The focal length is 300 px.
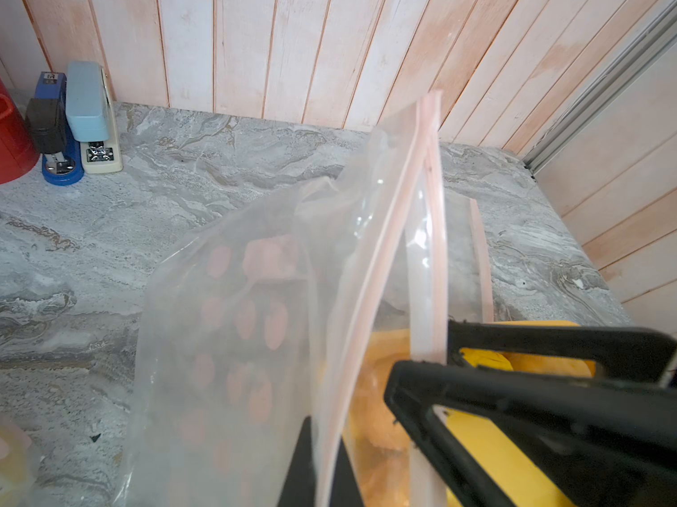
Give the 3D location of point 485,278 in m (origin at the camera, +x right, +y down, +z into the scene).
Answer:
(0.206, 0.034, 0.440)

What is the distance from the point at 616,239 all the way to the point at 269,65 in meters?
0.673

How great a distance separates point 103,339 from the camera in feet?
0.830

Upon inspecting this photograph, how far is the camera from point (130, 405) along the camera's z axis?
0.237 m

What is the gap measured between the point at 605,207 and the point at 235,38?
0.701 m

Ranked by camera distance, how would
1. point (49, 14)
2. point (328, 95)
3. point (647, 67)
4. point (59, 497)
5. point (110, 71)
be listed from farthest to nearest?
point (647, 67), point (328, 95), point (110, 71), point (49, 14), point (59, 497)

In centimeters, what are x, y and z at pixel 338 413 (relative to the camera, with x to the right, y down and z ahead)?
(0.0, 4.1, 8.2)

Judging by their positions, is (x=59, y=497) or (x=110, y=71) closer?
(x=59, y=497)

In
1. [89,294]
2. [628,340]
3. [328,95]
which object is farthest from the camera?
[328,95]

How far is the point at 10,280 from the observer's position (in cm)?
25.1

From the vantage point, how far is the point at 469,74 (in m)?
0.526

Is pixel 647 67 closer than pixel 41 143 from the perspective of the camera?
No

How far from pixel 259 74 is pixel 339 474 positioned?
482mm

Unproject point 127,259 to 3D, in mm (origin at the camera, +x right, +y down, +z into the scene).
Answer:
(-217, 6, 295)

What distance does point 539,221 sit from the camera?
1.867 feet

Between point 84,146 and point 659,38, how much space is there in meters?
0.859

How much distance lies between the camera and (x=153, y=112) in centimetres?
40.9

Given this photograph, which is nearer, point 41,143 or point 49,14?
point 41,143

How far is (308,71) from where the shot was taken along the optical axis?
45.0 centimetres

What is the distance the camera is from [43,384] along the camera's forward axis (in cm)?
22.5

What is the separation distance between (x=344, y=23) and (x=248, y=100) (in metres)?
0.170

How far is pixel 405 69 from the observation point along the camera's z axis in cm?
48.9

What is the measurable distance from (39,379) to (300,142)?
15.74 inches
